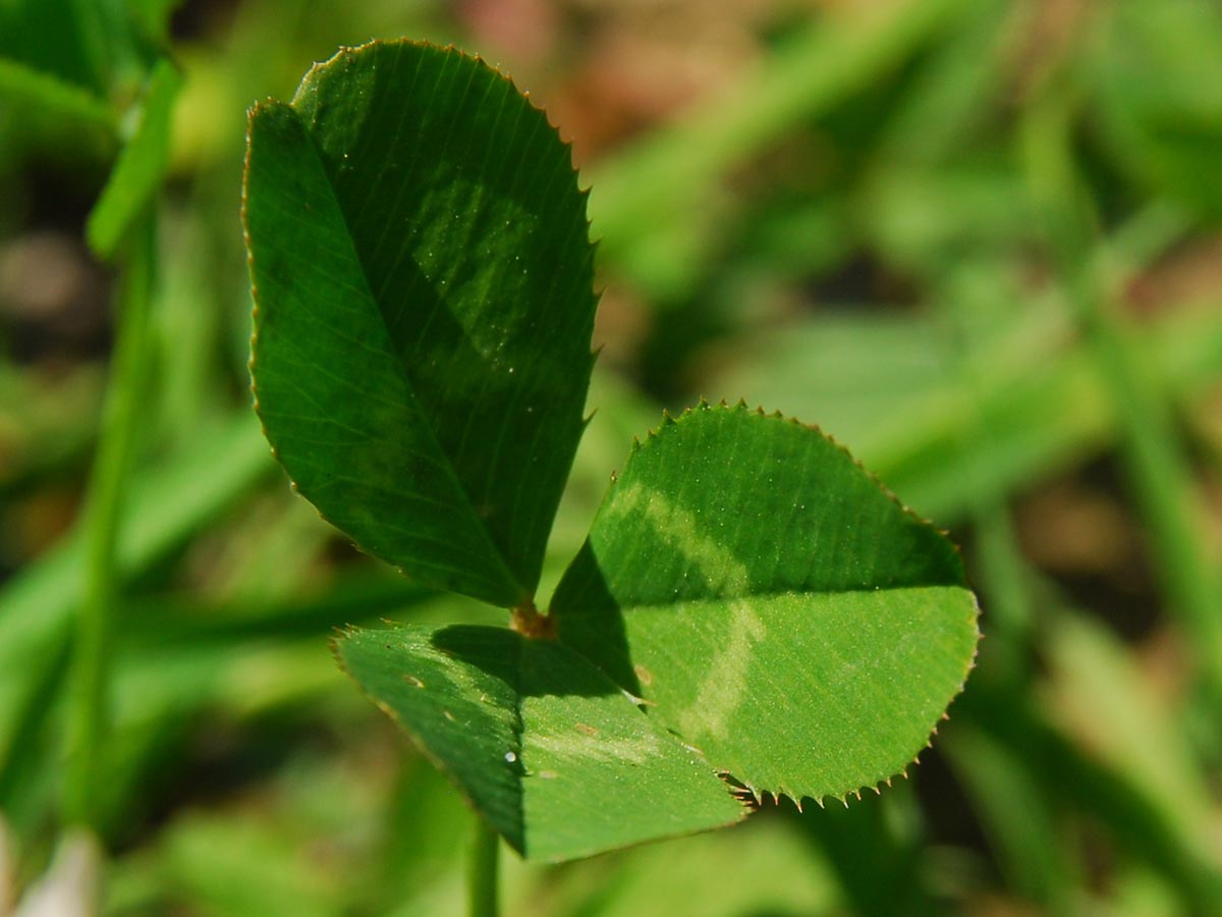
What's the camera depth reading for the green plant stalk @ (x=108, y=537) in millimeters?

roughly 82 mm

